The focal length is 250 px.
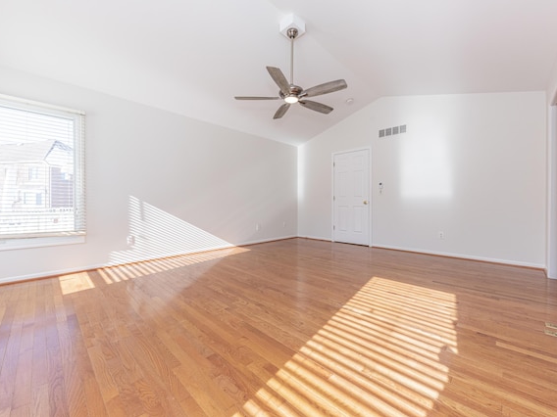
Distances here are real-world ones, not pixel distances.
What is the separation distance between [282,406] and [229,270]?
2.51m

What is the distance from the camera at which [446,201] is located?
4171 millimetres

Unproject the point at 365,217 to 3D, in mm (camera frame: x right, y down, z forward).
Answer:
(1935, 205, 5333)

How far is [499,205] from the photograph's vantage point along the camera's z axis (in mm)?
3677

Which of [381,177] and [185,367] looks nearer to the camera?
[185,367]

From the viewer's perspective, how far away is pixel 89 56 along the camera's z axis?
3.06 m

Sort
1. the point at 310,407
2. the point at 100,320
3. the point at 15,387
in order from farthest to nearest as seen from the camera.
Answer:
the point at 100,320 → the point at 15,387 → the point at 310,407

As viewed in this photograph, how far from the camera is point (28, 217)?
324cm

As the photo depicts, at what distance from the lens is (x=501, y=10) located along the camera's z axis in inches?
85.9

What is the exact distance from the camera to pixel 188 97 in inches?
162

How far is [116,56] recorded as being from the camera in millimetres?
3121

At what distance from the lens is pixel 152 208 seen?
423cm

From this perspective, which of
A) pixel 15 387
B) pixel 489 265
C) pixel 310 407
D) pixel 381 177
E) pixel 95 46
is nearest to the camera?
pixel 310 407

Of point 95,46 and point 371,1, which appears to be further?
point 95,46

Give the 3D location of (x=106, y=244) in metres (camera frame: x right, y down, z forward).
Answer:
(-2.52, 0.53, 3.79)

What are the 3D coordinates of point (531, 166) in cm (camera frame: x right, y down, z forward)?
(374, -61, 343)

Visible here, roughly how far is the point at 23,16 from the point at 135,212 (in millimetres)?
2467

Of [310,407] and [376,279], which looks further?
[376,279]

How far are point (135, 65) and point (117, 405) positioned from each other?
144 inches

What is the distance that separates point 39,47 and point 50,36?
9.0 inches

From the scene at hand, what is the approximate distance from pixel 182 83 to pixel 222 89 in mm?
587

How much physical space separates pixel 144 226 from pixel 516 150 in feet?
19.4

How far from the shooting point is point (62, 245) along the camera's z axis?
345 centimetres
